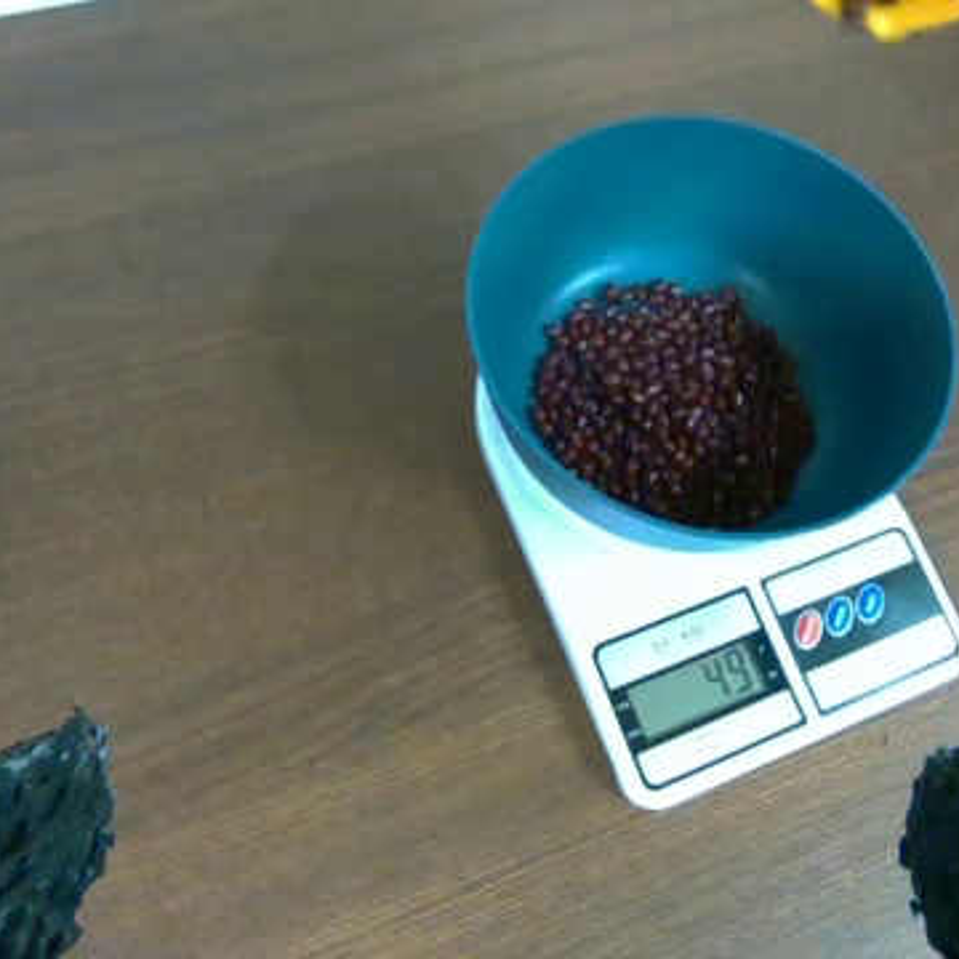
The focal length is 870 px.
| forward end effector travel left to the bowl @ (696, 201) (cm) | 29.6 |
| the display @ (715, 680) left or right of hand | right |
| the bowl @ (696, 201) lateral offset from the gripper axis (cm) | 7.0 right |
